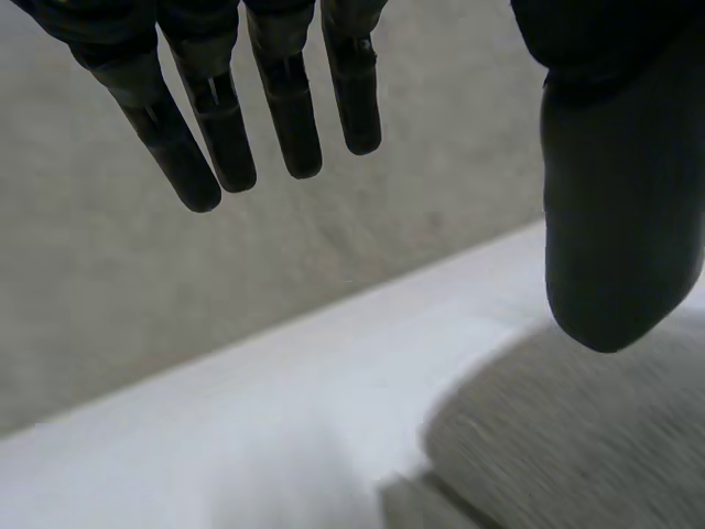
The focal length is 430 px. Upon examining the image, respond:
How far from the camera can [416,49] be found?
481mm

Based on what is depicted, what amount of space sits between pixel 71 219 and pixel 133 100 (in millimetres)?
418

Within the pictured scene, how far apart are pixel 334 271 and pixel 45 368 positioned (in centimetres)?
34.6

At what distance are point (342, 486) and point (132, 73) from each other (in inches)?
9.56

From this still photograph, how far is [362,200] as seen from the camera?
52.3 centimetres

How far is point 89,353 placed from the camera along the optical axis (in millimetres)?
492

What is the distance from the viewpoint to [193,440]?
0.36 m

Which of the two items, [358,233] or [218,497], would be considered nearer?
[218,497]

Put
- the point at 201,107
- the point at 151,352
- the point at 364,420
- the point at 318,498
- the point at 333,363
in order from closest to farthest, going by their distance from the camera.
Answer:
the point at 201,107 < the point at 318,498 < the point at 364,420 < the point at 333,363 < the point at 151,352

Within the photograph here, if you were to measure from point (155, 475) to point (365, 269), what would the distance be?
1.052ft

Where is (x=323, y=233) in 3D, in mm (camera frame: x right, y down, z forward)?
(-36, -42, 523)

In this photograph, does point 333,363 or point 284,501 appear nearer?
point 284,501

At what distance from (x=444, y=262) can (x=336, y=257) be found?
0.469 ft

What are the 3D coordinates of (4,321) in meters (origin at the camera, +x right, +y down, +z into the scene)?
(-0.374, 0.057, 0.459)

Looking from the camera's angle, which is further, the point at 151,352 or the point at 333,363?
the point at 151,352

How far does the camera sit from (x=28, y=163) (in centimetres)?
41.7

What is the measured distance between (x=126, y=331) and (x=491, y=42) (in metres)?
0.54

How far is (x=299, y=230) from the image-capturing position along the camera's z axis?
1.685 feet

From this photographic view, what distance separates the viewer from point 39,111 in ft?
1.33

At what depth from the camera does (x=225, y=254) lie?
49.9 cm

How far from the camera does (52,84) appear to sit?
40.1 centimetres

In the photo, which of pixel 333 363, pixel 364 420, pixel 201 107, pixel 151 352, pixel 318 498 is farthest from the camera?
pixel 151 352

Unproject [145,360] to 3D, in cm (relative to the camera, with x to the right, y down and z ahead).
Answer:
(-24.7, 11.1, 51.2)
